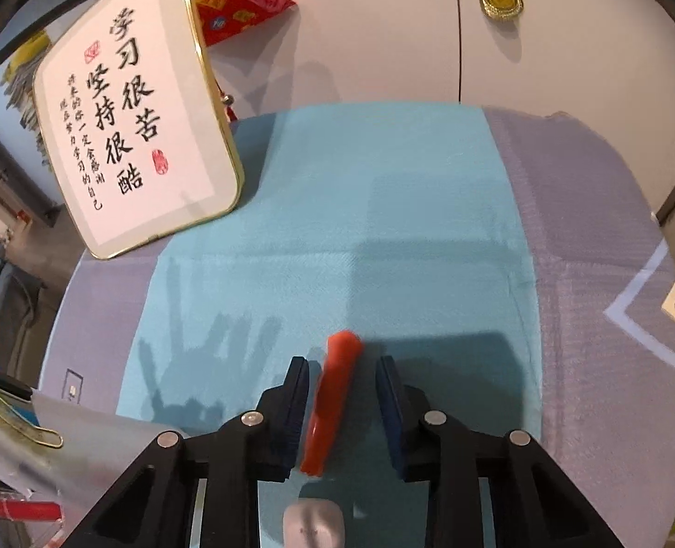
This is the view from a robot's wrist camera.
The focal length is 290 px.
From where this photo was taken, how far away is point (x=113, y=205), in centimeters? 18.2
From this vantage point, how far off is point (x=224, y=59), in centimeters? 37.5
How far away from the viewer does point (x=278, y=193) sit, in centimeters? 19.3
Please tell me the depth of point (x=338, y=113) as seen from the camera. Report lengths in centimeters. 23.9
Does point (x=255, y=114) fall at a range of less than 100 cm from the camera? Yes.
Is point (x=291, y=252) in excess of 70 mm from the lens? Yes.
